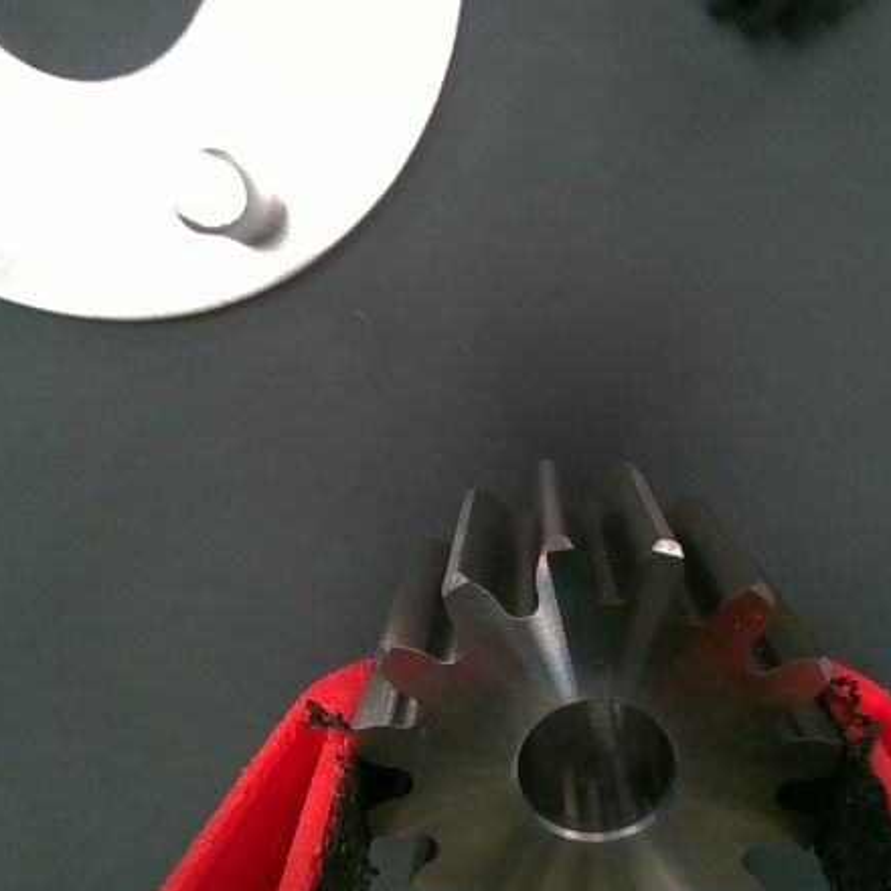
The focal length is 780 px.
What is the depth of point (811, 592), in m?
0.184
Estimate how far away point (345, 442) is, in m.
0.168
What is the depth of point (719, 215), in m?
0.159
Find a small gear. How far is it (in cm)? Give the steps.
Pixel: (594, 689)
Edges: (381, 640), (798, 779)
Apparent size = √((798 - 381)² + (779 - 640)²) = 440 px
True size ≈ 4.4 cm
Depth = focal length × true size / apparent size = 780 × 4.4 / 440 = 7.8 cm
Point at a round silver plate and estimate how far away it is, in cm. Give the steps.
Pixel: (163, 191)
Edges: (158, 59), (158, 316)
Apparent size = 316 - 59 = 257 px
True size ≈ 4.6 cm
Depth = focal length × true size / apparent size = 780 × 4.6 / 257 = 14.0 cm
